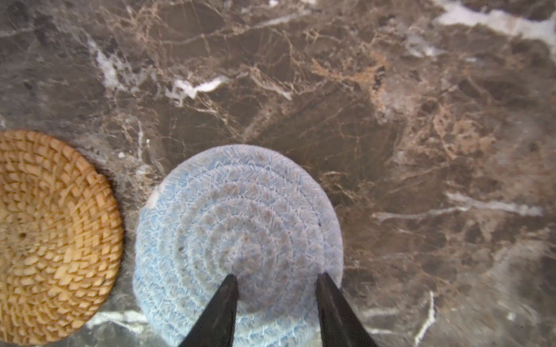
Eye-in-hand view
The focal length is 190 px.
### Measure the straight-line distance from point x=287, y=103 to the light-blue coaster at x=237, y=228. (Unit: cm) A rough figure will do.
I get 6 cm.

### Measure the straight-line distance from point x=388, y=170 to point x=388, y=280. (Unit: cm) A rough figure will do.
I get 5 cm.

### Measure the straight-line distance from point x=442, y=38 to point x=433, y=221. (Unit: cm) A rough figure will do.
I get 9 cm.

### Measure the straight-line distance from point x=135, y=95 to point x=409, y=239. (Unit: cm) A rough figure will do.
I get 16 cm.

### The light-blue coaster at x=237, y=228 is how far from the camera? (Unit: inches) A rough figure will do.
Its depth is about 4 in.

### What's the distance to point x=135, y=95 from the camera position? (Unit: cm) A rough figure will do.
I'd say 10 cm.

